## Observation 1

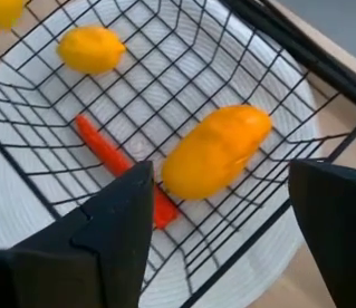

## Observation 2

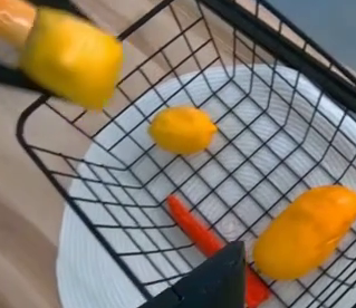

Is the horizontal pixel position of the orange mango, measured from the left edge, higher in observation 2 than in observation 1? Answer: Yes.
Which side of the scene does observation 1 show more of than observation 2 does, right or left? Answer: Right.
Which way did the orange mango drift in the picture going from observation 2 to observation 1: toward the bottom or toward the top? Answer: Toward the top.
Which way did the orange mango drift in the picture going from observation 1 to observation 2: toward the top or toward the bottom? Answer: Toward the bottom.
